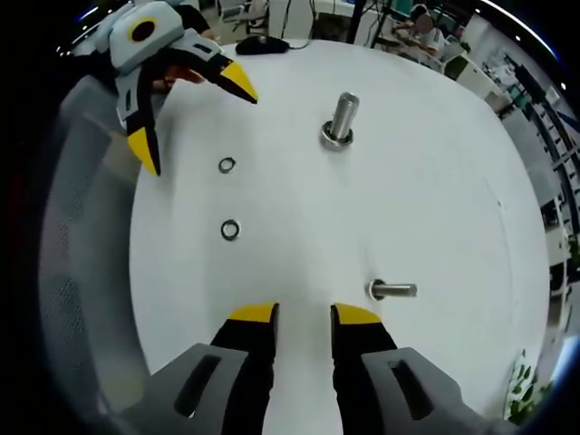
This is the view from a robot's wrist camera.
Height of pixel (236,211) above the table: 0 mm.
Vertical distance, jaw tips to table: 28 mm.
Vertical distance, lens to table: 165 mm.
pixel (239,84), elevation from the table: 69 mm.
